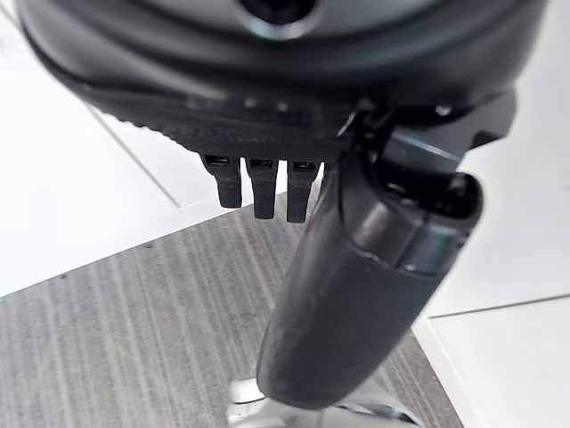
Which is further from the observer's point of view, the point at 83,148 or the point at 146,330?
the point at 146,330

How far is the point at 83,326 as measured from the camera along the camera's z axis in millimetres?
654

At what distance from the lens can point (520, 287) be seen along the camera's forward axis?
0.915 ft

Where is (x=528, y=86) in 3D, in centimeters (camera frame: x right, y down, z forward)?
(16.2, -9.7, 18.8)

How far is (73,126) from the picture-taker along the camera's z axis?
1.187 feet

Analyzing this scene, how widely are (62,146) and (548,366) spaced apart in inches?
26.20

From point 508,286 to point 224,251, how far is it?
582 mm

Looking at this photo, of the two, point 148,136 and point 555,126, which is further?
point 148,136

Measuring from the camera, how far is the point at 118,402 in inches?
23.49

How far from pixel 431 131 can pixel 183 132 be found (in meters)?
0.050

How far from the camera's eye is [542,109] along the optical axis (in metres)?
0.186

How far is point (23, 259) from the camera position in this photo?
0.578m

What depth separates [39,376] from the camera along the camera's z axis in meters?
0.615

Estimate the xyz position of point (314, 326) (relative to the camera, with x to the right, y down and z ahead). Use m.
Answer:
(0.004, 0.025, 0.067)

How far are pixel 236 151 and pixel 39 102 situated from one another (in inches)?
15.60

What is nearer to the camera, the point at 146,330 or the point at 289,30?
the point at 289,30

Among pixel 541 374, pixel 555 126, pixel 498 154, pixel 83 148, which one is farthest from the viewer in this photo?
pixel 83 148

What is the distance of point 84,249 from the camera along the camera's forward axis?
63.7cm

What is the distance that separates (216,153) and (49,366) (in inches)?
33.46

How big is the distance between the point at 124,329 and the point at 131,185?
14.68 inches

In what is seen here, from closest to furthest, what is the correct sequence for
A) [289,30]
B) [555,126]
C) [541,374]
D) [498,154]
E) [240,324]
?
[289,30] < [555,126] < [498,154] < [541,374] < [240,324]

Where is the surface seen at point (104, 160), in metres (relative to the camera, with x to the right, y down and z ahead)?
(-0.308, -0.101, 0.433)

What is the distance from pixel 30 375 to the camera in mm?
616
